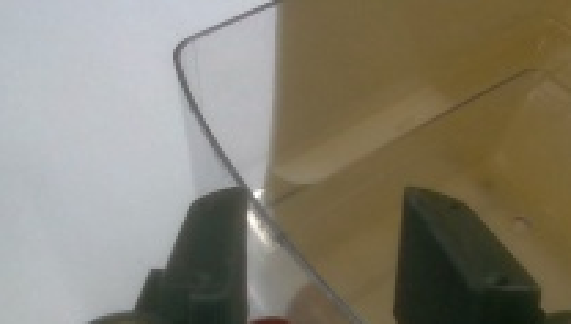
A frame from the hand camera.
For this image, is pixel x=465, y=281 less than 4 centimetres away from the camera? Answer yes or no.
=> no
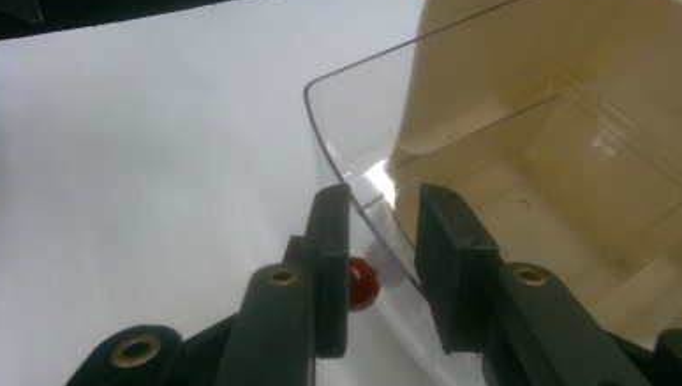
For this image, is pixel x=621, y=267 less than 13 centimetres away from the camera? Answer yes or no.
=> no
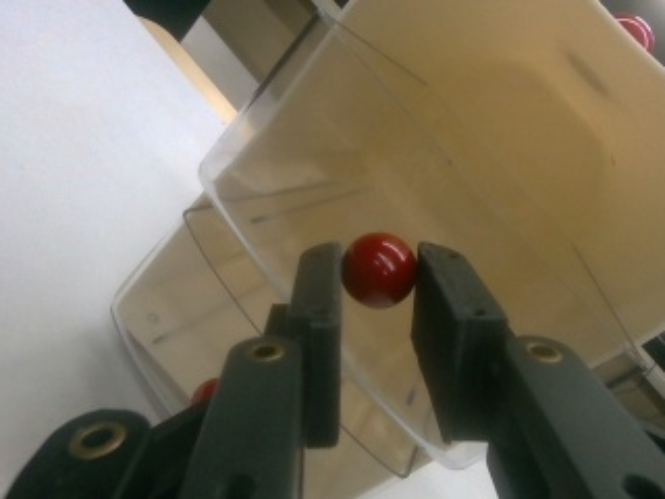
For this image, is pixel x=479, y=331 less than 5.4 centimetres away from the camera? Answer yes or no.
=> no
